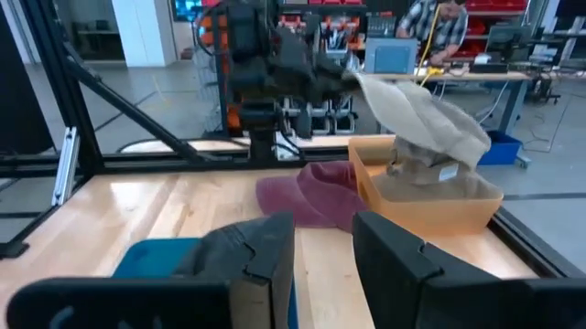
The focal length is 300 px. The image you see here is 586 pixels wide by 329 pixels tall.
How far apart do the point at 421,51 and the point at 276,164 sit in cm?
205.4

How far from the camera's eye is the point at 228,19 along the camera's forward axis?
16.53 inches

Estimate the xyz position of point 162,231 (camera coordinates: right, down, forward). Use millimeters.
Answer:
(-208, 103, 464)

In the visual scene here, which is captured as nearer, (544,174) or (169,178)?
(169,178)

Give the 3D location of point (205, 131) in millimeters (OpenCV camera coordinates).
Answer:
(-888, -352, 2955)

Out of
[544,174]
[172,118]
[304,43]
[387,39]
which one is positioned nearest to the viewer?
[304,43]

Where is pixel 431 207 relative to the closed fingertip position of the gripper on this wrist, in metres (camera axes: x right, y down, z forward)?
(0.185, 0.041, 0.313)

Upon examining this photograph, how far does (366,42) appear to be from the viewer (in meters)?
2.118

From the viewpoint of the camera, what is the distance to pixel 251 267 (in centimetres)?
6.3

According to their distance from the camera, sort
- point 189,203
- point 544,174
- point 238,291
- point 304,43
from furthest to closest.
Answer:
point 544,174, point 189,203, point 304,43, point 238,291

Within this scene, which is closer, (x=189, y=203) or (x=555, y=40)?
(x=189, y=203)

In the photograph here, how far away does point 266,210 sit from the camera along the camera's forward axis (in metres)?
0.483

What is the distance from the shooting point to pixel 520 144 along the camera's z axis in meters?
2.485

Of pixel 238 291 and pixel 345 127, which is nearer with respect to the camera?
pixel 238 291

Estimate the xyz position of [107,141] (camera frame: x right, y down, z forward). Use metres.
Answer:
(-1.741, -0.235, 2.739)

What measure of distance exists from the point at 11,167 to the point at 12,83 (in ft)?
8.134

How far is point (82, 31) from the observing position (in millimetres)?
4788

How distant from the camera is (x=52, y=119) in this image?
2.991 m

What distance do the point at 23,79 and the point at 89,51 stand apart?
294.4 cm

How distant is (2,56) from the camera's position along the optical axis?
2.264 meters

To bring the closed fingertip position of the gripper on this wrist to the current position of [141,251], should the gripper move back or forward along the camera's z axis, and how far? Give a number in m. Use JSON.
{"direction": "forward", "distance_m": 0.236}

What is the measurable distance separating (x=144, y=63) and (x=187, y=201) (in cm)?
521.2

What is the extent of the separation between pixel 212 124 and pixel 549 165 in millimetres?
3019

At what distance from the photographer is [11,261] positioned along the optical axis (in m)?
0.405

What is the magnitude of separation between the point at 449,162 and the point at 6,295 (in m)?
0.620

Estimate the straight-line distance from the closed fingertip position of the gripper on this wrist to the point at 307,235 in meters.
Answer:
0.359

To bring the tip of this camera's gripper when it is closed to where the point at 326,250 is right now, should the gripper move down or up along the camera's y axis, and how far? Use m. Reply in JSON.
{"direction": "down", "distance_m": 0.103}
